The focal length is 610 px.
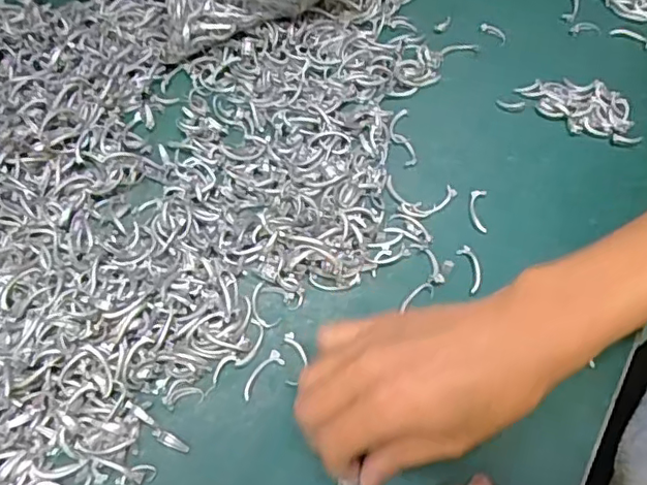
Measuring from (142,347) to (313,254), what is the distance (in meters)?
0.11

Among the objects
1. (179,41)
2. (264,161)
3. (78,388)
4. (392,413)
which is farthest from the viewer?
(179,41)

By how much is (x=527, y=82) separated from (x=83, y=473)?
37.1 centimetres

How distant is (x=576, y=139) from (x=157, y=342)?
0.967ft

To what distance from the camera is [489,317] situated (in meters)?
0.27

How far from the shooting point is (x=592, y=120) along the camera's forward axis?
40.6cm

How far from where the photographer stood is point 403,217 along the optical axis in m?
0.38

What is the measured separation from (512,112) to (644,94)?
0.302 ft

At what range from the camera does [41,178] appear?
1.304ft

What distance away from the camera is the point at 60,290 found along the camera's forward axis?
13.78 inches

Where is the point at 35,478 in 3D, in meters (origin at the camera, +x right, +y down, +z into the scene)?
(-0.144, 0.118, 0.305)

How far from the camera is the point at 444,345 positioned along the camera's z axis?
26.3cm

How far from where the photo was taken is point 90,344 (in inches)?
12.92

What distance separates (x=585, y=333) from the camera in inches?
10.21

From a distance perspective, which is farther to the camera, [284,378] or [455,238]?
[455,238]

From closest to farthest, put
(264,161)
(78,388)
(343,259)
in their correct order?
1. (78,388)
2. (343,259)
3. (264,161)

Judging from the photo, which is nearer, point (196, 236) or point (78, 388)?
point (78, 388)

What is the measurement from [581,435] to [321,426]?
0.14 m

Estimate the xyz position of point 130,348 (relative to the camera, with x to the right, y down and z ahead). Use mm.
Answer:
(-104, 57, 329)

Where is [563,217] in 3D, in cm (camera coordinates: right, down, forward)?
(14.7, -1.6, 37.4)

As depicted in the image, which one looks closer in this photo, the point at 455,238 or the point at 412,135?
the point at 455,238

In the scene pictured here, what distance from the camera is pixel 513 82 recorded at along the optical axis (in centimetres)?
43.0

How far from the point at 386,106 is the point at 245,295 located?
0.554ft
